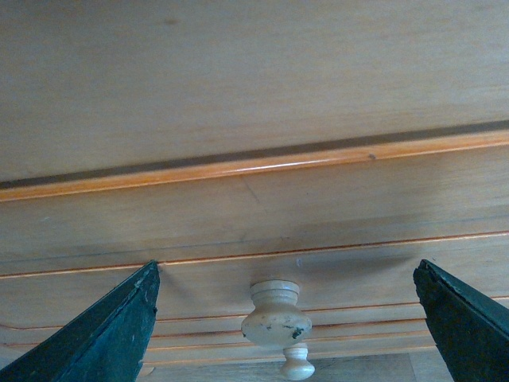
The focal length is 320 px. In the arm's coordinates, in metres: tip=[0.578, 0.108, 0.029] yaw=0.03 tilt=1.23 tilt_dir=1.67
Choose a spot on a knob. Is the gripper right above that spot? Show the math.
Knob: at (274, 313)
Going straight down, the gripper lands at: (280, 265)
Gap right in the image ≈ -0.003 m
Gap up in the image ≈ -0.011 m
Image right, in the arm's axes = (cos(yaw), sin(yaw)) = (cos(0.03), sin(0.03)) = (1.000, 0.030)
Image up, in the arm's axes = (-sin(yaw), cos(yaw)) = (-0.030, 1.000)
Move = gap right × image right + gap up × image up = -0.003 × (1.000, 0.030) + (-0.011) × (-0.030, 1.000) = (-0.003, -0.011) m
Target = tip + move = (0.578, 0.108) + (-0.003, -0.011) = (0.575, 0.097) m
Length of the move = √((-0.003)² + (-0.011)²) = 0.011 m
Lined up (within 0.02 m)? 0.011 < 0.02, so yes
